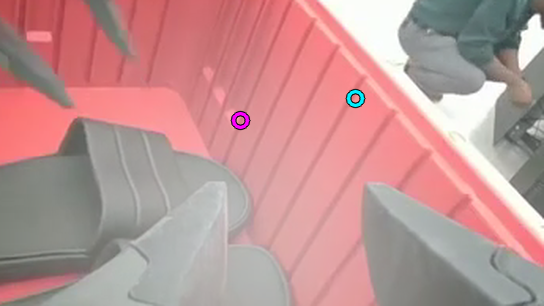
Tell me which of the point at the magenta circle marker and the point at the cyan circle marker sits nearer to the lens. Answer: The point at the cyan circle marker, I think.
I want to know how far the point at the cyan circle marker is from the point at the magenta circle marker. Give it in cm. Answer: Best guess: 14.2 cm.
